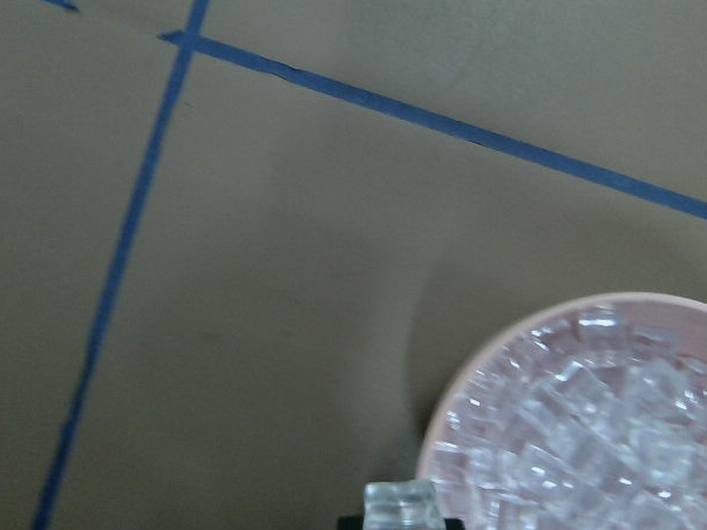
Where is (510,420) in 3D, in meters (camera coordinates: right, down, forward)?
(0.085, 0.084, 0.294)

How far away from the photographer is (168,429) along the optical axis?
34.7 centimetres

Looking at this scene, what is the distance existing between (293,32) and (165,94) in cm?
8.9

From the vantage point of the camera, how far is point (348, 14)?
33.5 centimetres

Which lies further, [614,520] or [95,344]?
[95,344]

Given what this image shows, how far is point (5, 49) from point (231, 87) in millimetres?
147

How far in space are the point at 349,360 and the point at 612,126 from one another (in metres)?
0.219

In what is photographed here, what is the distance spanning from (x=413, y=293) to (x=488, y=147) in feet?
0.336

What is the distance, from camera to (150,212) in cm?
34.3

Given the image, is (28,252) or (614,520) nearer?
(614,520)

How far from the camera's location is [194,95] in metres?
0.340

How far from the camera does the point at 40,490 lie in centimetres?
35.1

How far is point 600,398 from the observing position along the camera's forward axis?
0.933 ft

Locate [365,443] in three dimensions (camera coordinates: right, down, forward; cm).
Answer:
(0.7, 11.3, 34.4)

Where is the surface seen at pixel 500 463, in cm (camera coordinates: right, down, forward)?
(7.8, 10.5, 28.8)

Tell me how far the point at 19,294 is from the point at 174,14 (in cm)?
20.4

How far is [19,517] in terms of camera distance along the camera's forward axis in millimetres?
352

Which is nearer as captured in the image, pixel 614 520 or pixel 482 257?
pixel 614 520

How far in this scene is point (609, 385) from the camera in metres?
0.286

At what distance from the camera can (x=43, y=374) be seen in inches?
13.71

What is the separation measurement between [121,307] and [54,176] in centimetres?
9.4
